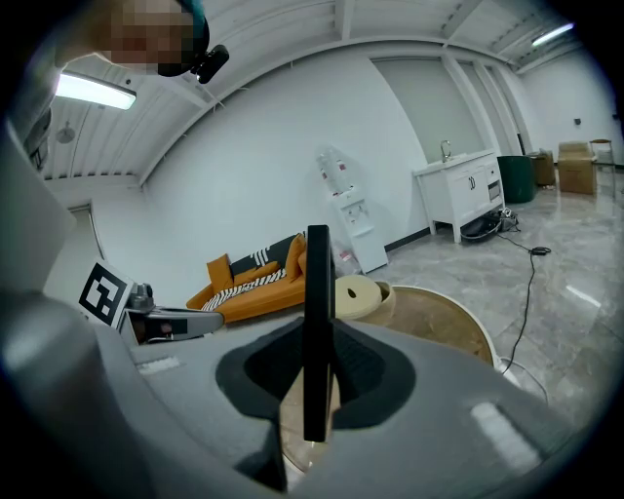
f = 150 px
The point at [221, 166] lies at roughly 1.59 metres from the camera.
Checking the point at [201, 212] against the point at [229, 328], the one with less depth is the point at [229, 328].
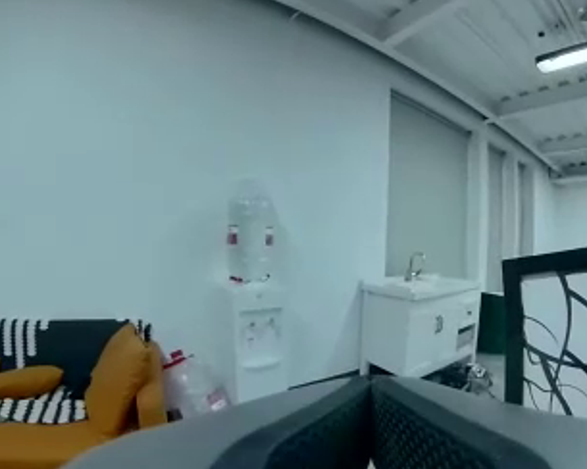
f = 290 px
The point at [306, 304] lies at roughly 1.97 metres from the camera.
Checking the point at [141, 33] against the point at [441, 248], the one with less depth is the point at [141, 33].
